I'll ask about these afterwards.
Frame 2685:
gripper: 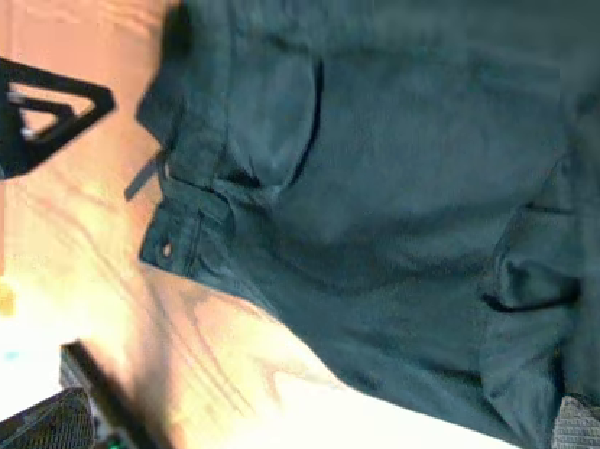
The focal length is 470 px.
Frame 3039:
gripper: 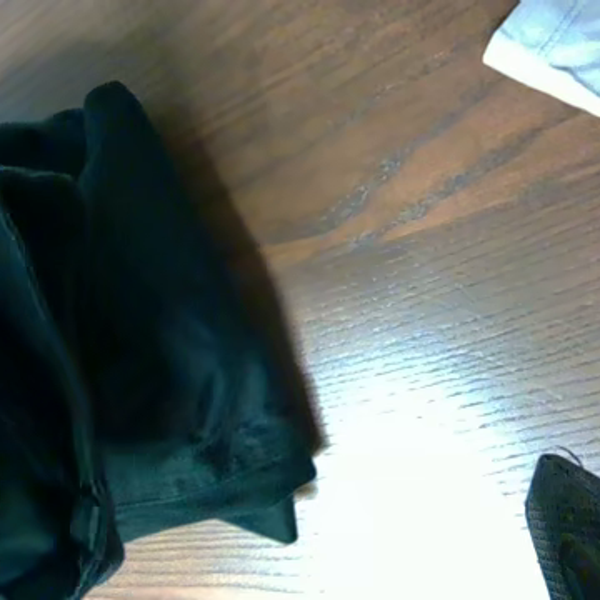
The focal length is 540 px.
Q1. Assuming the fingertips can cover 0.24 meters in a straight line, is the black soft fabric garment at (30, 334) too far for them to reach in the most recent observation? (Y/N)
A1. N

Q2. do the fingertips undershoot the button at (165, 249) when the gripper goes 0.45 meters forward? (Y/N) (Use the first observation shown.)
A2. N

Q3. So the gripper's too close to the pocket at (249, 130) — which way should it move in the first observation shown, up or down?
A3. down

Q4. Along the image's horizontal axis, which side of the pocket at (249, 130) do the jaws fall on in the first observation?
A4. right

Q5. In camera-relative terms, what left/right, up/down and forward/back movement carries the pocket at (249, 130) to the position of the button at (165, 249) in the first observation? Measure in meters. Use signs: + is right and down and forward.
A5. -0.067, 0.078, 0.033

